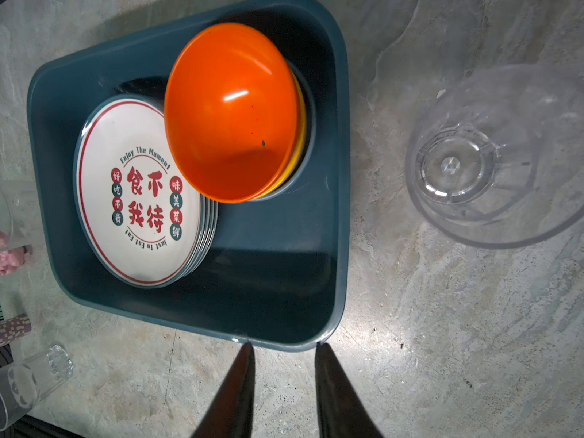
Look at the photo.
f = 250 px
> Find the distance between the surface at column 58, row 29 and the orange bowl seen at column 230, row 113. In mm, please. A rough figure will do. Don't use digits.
Three hundred forty-five millimetres.
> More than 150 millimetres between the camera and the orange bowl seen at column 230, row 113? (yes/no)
Yes.
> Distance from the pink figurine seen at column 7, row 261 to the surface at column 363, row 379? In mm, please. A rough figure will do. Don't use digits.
Five hundred eighty-four millimetres.
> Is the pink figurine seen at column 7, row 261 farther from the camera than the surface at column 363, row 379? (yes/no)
Yes.
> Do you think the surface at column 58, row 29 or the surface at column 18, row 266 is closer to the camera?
The surface at column 58, row 29.
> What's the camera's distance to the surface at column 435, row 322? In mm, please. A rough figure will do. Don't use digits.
Two hundred thirty millimetres.
